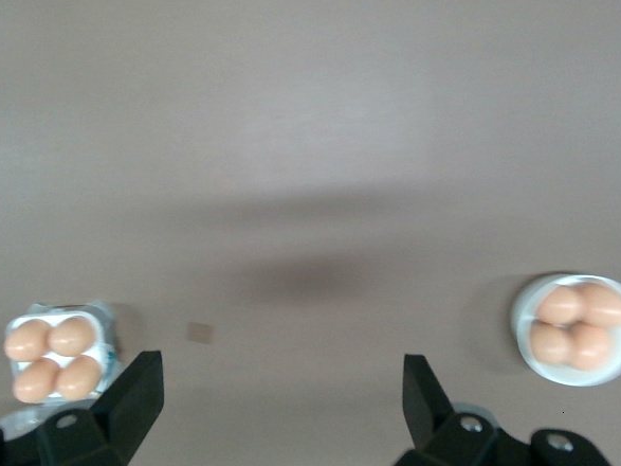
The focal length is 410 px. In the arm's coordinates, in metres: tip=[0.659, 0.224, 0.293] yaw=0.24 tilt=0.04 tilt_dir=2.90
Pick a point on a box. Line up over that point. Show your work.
Box: pixel (54, 358)
Going straight down, the gripper lands at: (310, 240)
Error right in the picture ≈ -0.280 m
Error up in the picture ≈ -0.121 m
Picture right, in the arm's axes = (cos(yaw), sin(yaw)) = (cos(0.24), sin(0.24)) = (0.971, 0.238)
Picture up, in the arm's axes = (-sin(yaw), cos(yaw)) = (-0.238, 0.971)
Move = error right * picture right + error up * picture up = -0.280 * (0.971, 0.238) + (-0.121) * (-0.238, 0.971) = (-0.243, -0.184) m
Goal = tip + move = (0.659, 0.224) + (-0.243, -0.184) = (0.416, 0.040) m
Distance to move = sqrt((-0.243)^2 + (-0.184)^2) = 0.305 m
Lined up before the move (within 0.02 m)? 0.305 >= 0.02, so no
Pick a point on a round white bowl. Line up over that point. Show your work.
Round white bowl: pixel (578, 327)
Going straight down, the gripper lands at: (310, 240)
Error right in the picture ≈ 0.285 m
Error up in the picture ≈ -0.093 m
Picture right, in the arm's axes = (cos(yaw), sin(yaw)) = (cos(0.24), sin(0.24)) = (0.971, 0.238)
Picture up, in the arm's axes = (-sin(yaw), cos(yaw)) = (-0.238, 0.971)
Move = error right * picture right + error up * picture up = 0.285 * (0.971, 0.238) + (-0.093) * (-0.238, 0.971) = (0.299, -0.022) m
Goal = tip + move = (0.659, 0.224) + (0.299, -0.022) = (0.958, 0.202) m
Distance to move = sqrt(0.299^2 + (-0.022)^2) = 0.300 m
Lined up before the move (within 0.02 m)? 0.300 >= 0.02, so no
